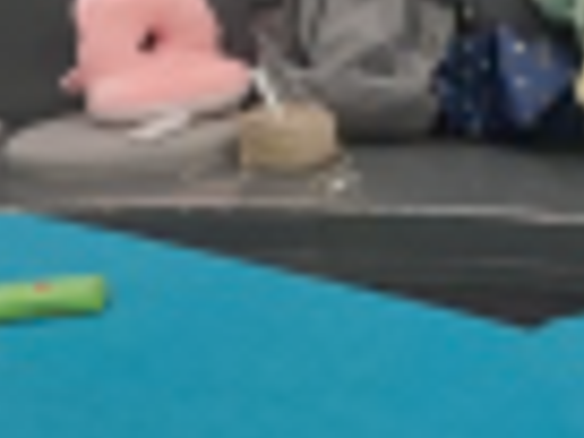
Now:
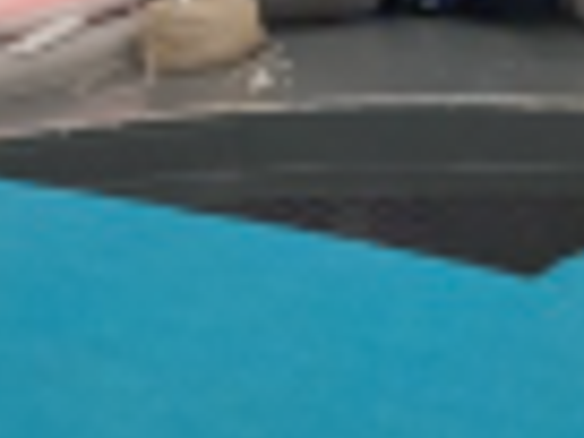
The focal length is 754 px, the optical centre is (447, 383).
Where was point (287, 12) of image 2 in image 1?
[358, 131]
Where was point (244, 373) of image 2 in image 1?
[341, 364]
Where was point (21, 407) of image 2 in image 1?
[194, 370]
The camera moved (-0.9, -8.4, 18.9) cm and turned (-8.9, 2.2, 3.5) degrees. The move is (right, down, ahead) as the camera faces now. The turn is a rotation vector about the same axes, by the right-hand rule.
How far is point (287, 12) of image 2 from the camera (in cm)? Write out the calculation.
In image 1: (358, 131)
Lens distortion: too large to triangulate
Depth by eye ~ 91.3 cm
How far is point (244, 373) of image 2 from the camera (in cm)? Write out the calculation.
In image 1: (341, 364)
Lens distortion: small
Without the rotation = (341, 364) rotated by (8.9, -2.2, -3.5) degrees = (305, 253)
Disparity in y = 253 - 373 = -120 px
Pixels from centre = 253 - 383 = -130 px
Depth = (focal length * move down - pixels from centre * move ahead) / disparity = (754 * (-8.4) - (-130) * 18.9) / (-120) = (-6333.6 - (-2457)) / (-120) = -3876.6 / (-120) = 32.3 cm
